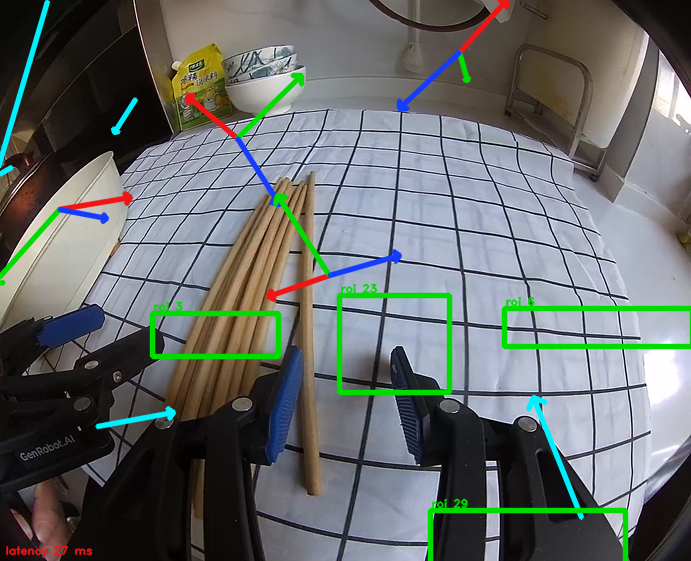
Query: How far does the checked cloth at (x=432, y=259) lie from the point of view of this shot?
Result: 16.2 cm
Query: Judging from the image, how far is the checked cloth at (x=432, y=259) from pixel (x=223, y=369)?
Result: 13.8 cm
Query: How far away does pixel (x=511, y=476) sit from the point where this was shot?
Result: 5.1 cm
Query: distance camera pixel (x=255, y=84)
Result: 27.4 cm
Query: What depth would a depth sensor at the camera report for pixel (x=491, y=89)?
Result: 32.8 cm
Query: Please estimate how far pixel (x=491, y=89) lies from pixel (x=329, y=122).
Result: 34.2 cm
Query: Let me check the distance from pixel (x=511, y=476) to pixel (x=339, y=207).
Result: 19.2 cm
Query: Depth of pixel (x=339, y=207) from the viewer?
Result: 19.4 cm
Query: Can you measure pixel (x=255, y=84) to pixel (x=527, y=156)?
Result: 37.0 cm
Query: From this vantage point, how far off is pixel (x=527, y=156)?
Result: 22.3 cm
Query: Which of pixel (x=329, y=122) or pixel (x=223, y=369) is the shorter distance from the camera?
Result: Pixel (x=223, y=369)
